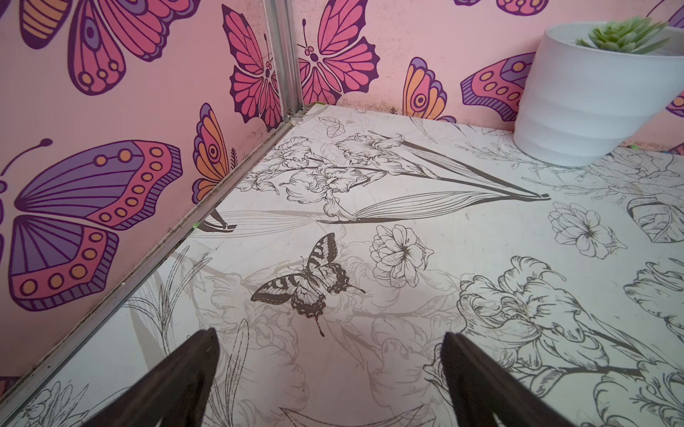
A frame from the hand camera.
Query: If you pull the succulent @ (606, 36) toward the centre of the photo, on which side of it are you, right or left?
Result: left
Query: If the robot kept only the right half of the image, would the part of the white ribbed pot @ (592, 95) still be visible?
Result: yes
